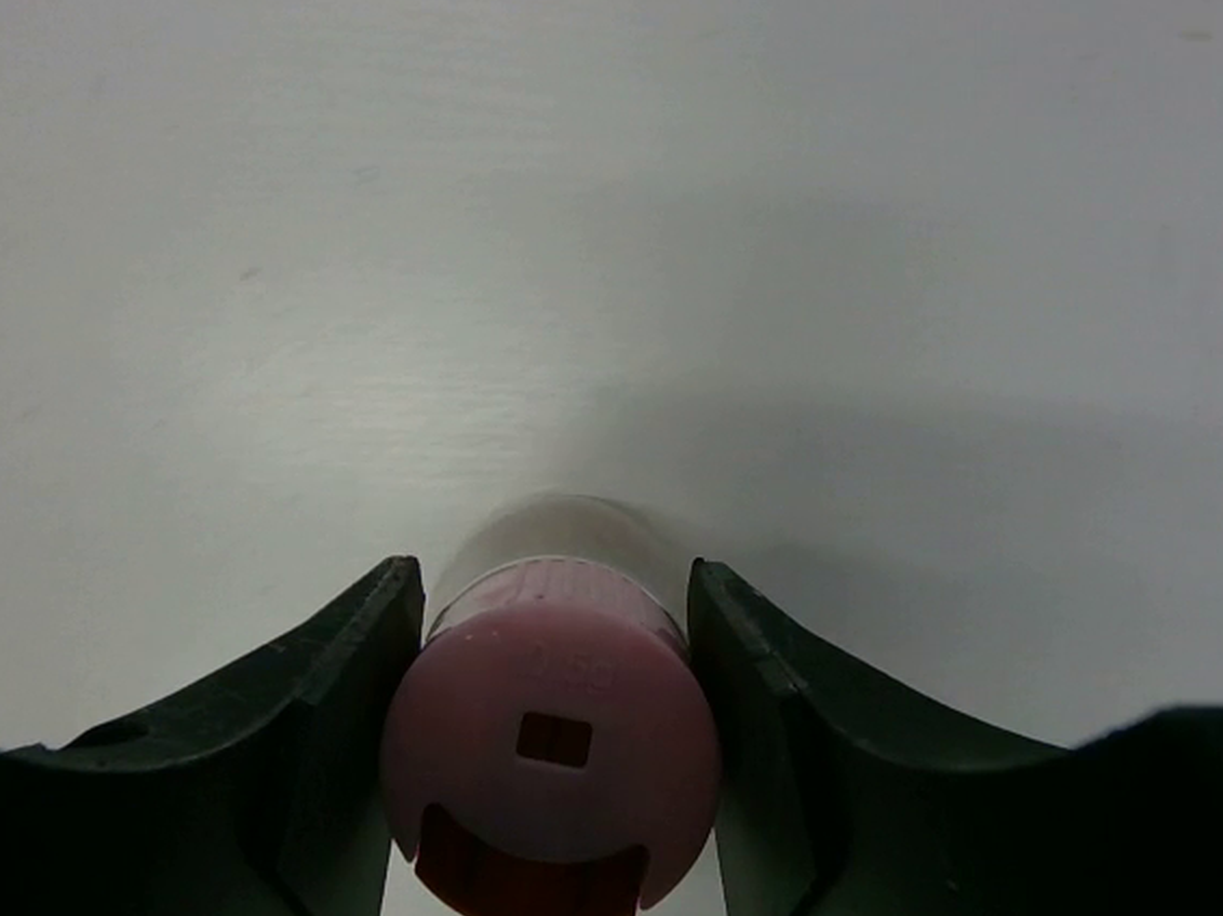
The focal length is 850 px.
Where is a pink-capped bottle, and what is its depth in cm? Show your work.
Pixel: (552, 765)
Edge pixels: (387, 717), (711, 717)
Size in the image = 711 - 387 = 324 px
True size ≈ 4.1 cm
Depth = focal length * true size / size in the image = 850 * 4.1 / 324 = 10.8 cm
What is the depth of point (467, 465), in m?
0.22
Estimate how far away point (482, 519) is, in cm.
22.1
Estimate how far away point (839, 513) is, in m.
0.22
